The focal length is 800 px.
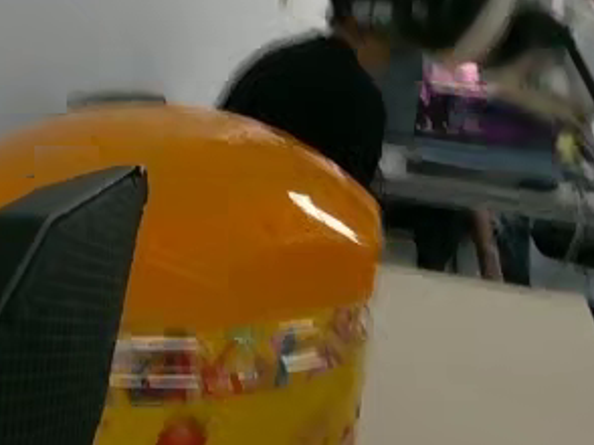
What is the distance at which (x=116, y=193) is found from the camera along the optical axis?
94 millimetres

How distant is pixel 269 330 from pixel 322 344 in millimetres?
17

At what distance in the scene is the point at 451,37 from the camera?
1.244 ft

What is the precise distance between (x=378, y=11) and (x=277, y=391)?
228mm

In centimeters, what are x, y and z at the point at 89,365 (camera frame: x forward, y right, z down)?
(8.5, -2.1, 1.4)

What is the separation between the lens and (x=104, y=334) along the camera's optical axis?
8.9cm

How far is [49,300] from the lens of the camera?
74 millimetres

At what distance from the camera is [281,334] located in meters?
0.213

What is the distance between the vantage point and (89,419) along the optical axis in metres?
0.086

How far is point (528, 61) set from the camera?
1.355 feet

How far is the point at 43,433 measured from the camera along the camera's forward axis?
7.4cm

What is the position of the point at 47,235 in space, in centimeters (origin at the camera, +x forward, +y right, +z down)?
(7.4, -2.2, 0.1)

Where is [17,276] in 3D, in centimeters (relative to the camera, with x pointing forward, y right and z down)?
(6.9, -2.3, 0.4)

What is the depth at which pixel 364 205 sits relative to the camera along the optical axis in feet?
0.781
